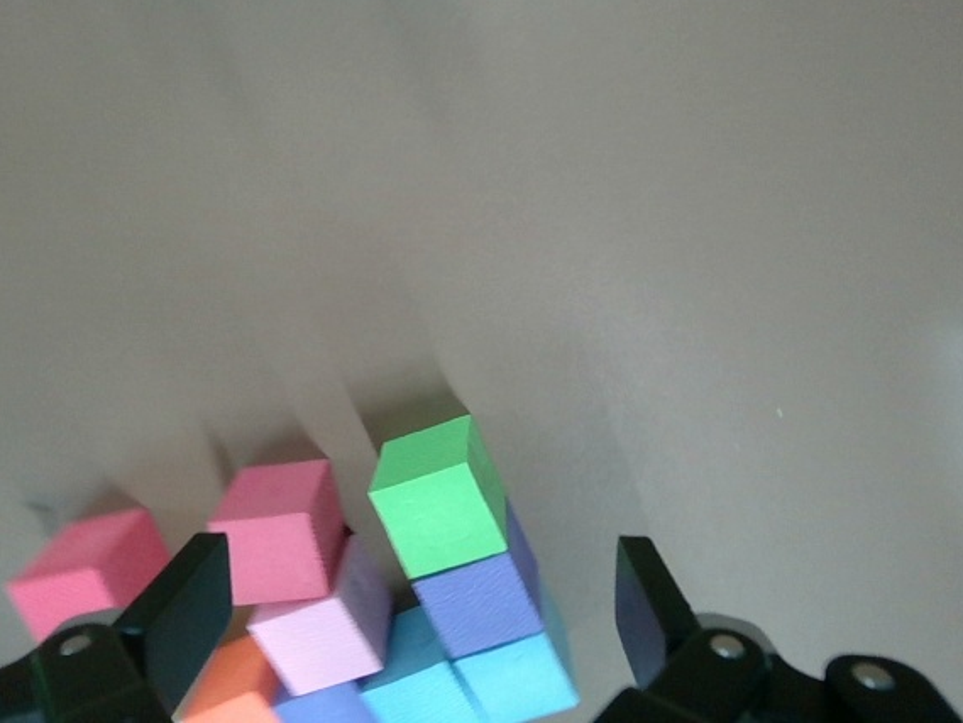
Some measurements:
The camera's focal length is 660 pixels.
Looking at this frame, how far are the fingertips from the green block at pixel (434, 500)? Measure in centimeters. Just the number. 19.4
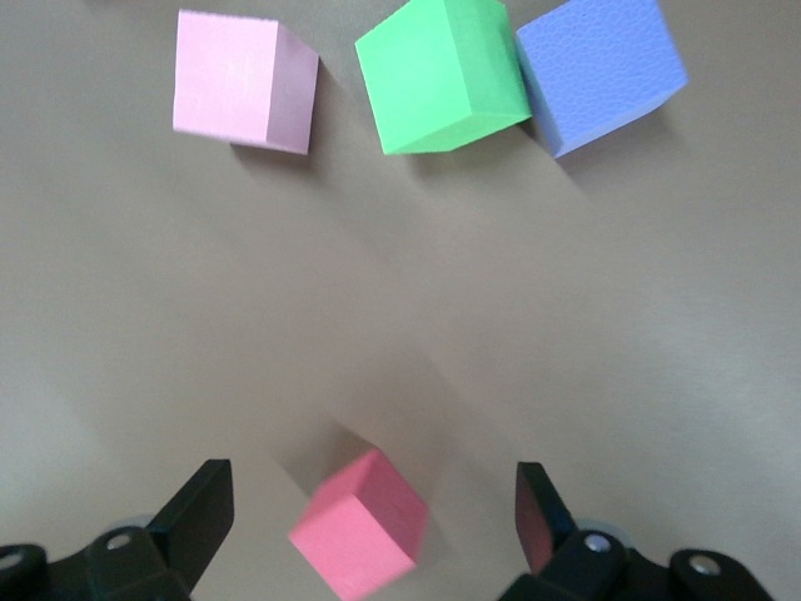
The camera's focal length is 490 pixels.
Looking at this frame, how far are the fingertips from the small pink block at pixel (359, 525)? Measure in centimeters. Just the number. 15.5
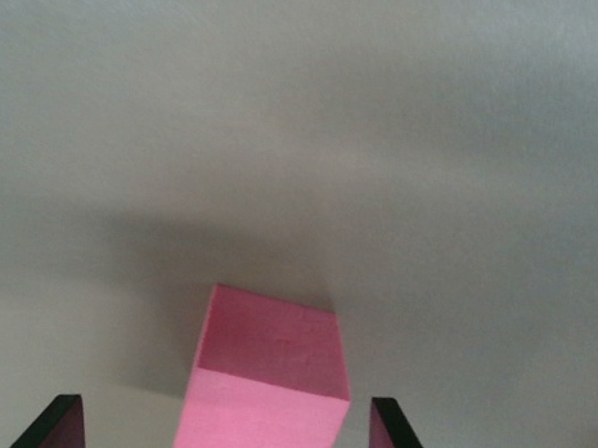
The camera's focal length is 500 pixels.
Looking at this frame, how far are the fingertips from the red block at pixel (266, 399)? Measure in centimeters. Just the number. 2.4
